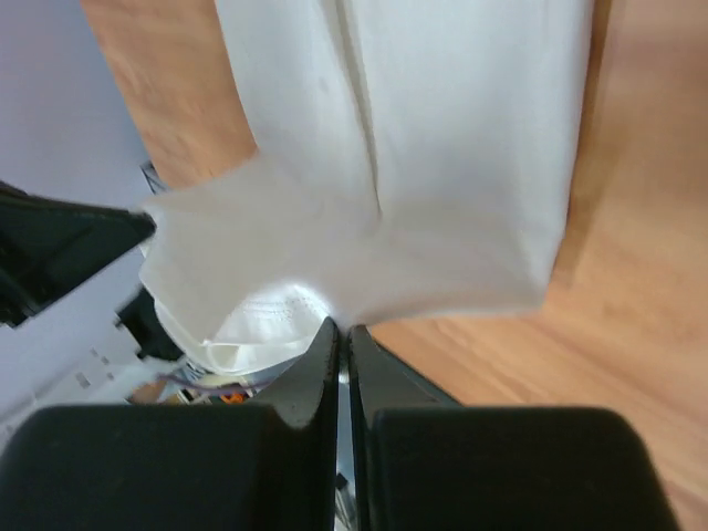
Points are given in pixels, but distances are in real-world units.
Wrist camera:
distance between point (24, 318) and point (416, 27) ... 26.7 cm
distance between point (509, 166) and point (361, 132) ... 9.1 cm
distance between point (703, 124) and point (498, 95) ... 6.8 cm
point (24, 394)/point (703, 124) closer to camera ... point (703, 124)
